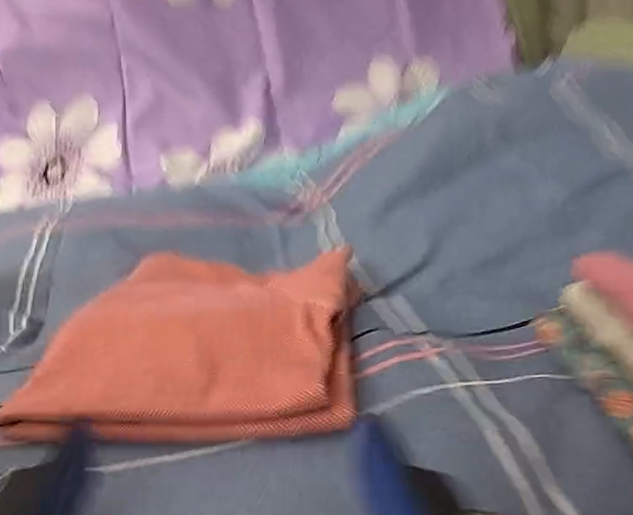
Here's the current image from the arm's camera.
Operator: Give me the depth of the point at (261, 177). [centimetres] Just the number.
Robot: 66
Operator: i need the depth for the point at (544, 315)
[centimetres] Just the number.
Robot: 32
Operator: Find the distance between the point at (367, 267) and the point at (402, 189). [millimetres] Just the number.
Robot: 100
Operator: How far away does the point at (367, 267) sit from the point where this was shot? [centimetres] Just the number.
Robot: 46
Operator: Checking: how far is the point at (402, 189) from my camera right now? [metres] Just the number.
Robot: 0.51
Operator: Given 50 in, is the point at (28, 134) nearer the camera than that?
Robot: yes
